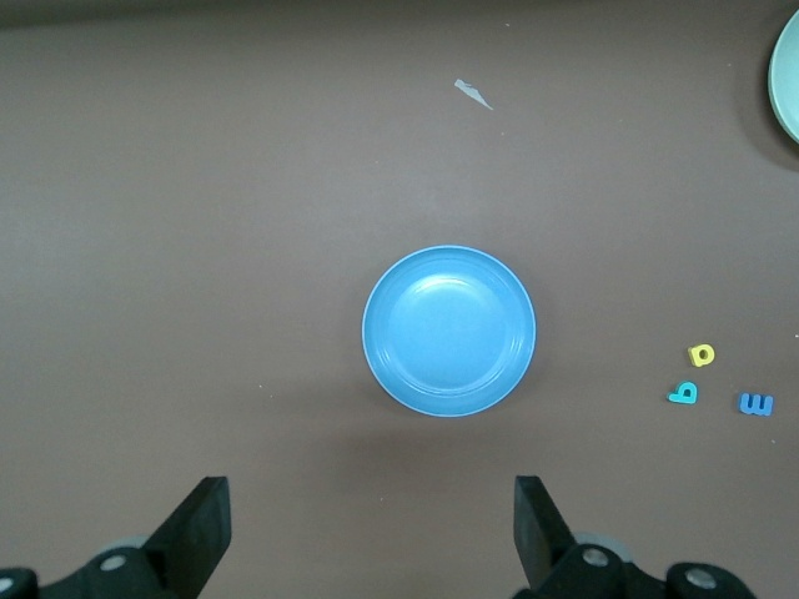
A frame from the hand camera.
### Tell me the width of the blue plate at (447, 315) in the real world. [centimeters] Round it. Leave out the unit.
20

